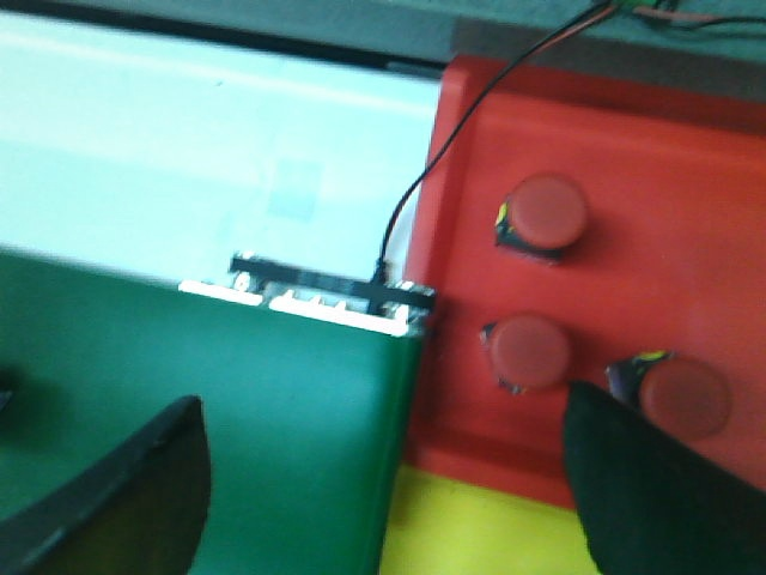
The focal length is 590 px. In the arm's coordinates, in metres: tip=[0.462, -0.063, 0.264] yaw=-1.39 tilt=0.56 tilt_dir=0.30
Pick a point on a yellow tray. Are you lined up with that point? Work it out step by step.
Yellow tray: at (479, 532)
Where the gripper would land: (421, 406)
Error right in the picture ≈ 0.031 m
Error up in the picture ≈ -0.070 m
Picture right, in the arm's axes = (cos(yaw), sin(yaw)) = (cos(-1.39), sin(-1.39)) = (0.180, -0.984)
Picture up, in the arm's axes = (-sin(yaw), cos(yaw)) = (0.984, 0.180)
Move = error right · picture right + error up · picture up = 0.031 · (0.180, -0.984) + (-0.070) · (0.984, 0.180) = (-0.063, -0.043) m
Target = tip + move = (0.462, -0.063) + (-0.063, -0.043) = (0.399, -0.106) m
Length of the move = √((-0.063)² + (-0.043)²) = 0.076 m
Lined up (within 0.02 m)? 0.076 ≥ 0.02, so no
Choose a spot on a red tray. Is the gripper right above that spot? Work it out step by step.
Red tray: at (670, 144)
Where the gripper would land: (421, 406)
Error right in the picture ≈ 0.151 m
Error up in the picture ≈ 0.149 m
Picture right, in the arm's axes = (cos(yaw), sin(yaw)) = (cos(-1.39), sin(-1.39)) = (0.180, -0.984)
Picture up, in the arm's axes = (-sin(yaw), cos(yaw)) = (0.984, 0.180)
Move = error right · picture right + error up · picture up = 0.151 · (0.180, -0.984) + 0.149 · (0.984, 0.180) = (0.174, -0.122) m
Target = tip + move = (0.462, -0.063) + (0.174, -0.122) = (0.636, -0.185) m
Length of the move = √(0.174² + (-0.122)²) = 0.213 m
Lined up (within 0.02 m)? 0.213 ≥ 0.02, so no
